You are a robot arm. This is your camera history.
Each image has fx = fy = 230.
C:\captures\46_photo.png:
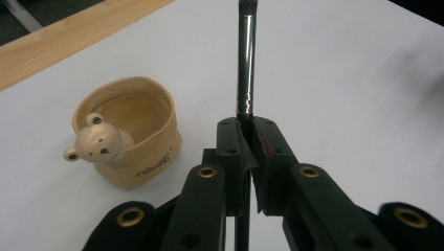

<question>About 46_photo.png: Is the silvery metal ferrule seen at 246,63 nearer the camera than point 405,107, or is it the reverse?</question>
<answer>The silvery metal ferrule seen at 246,63.</answer>
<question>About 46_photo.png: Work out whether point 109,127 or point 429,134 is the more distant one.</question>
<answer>Point 429,134.</answer>
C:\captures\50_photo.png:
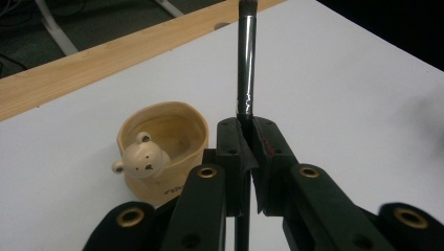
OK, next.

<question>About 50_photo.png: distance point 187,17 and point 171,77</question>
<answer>Approx. 19.7 cm.</answer>
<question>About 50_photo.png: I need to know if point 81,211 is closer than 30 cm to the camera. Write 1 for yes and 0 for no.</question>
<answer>1</answer>
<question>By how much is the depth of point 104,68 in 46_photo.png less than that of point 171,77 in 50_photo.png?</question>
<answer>4.8 cm.</answer>
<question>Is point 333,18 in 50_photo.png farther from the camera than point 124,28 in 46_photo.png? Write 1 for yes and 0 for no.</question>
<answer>1</answer>
